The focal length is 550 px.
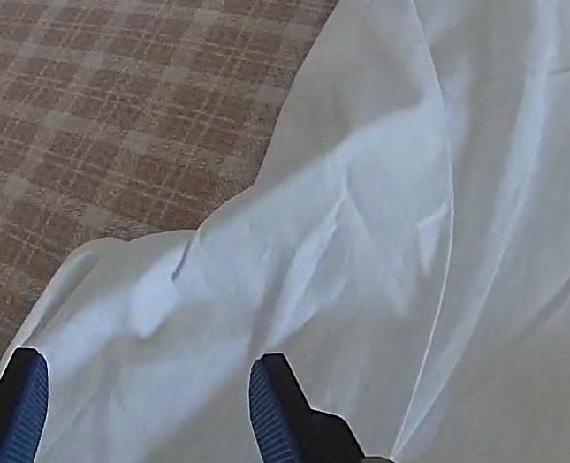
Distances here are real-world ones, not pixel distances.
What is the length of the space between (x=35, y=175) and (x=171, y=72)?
0.08 metres

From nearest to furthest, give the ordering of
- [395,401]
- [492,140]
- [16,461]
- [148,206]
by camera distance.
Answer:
[16,461] → [395,401] → [492,140] → [148,206]

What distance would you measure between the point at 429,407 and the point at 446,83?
11.6 centimetres

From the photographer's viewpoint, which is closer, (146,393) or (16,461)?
(16,461)

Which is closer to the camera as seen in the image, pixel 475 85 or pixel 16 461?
pixel 16 461

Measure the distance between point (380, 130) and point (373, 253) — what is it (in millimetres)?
39

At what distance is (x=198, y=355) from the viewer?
0.17 metres

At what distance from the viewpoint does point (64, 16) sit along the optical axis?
0.27 meters

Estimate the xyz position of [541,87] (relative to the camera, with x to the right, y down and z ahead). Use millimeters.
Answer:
(106, -55, 197)

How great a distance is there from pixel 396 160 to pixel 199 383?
0.09 metres

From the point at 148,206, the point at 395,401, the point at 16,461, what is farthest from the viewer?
the point at 148,206

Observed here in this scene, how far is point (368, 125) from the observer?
0.557 ft

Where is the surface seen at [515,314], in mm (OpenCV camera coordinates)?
(77, 26, 166)

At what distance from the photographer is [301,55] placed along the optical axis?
235 mm

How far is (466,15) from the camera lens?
0.21 m

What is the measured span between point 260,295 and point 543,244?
3.93 inches

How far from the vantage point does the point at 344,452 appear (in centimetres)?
8.7

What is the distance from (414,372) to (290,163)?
0.243 feet

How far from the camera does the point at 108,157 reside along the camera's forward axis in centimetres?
22.5

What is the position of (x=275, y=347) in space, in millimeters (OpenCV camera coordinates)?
(-2, 34, 159)

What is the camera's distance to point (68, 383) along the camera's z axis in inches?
6.60

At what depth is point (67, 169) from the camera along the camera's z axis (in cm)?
22.6
